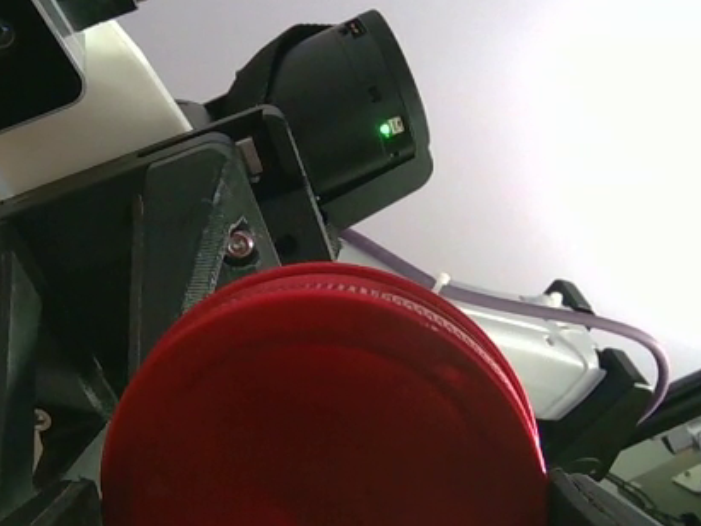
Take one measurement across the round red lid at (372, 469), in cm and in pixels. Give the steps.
True size ≈ 5.8 cm
Endpoints: (103, 469), (543, 469)
Size in pixels = 543 - 103 = 440 px
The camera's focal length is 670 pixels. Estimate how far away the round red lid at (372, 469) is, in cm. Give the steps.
Distance from the camera = focal length * true size / size in pixels = 670 * 5.8 / 440 = 8.8 cm
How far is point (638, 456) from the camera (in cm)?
91.1
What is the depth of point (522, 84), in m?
0.724
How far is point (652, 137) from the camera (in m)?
0.749
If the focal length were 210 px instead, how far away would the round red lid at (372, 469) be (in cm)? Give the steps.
Distance from the camera = focal length * true size / size in pixels = 210 * 5.8 / 440 = 2.8 cm
